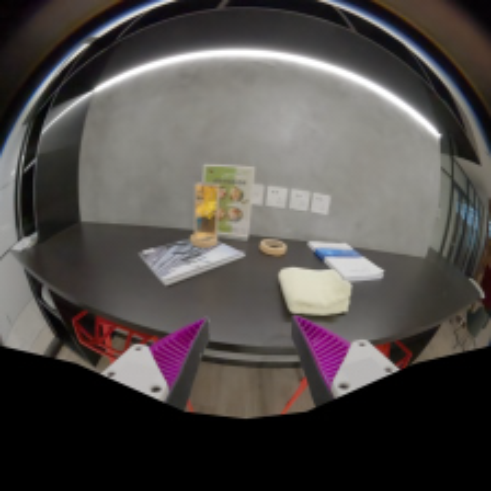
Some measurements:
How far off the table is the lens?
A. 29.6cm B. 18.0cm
A. 29.6cm
